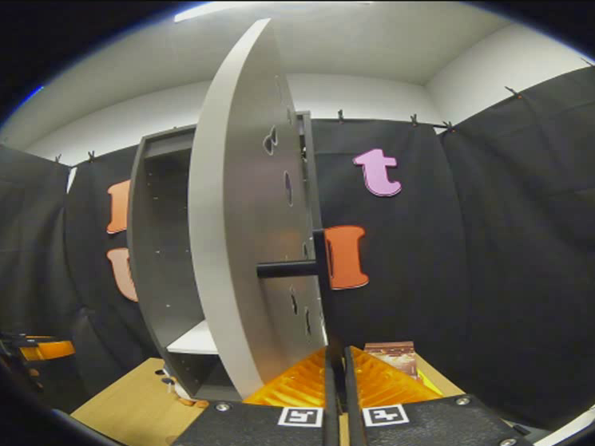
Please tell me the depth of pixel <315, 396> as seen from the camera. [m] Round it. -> 0.07
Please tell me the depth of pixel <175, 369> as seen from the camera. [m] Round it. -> 0.48
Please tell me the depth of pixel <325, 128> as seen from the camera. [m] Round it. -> 1.18
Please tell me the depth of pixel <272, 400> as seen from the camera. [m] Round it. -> 0.07
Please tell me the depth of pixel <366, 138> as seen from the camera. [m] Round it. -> 1.18
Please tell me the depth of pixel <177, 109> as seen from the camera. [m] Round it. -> 1.66
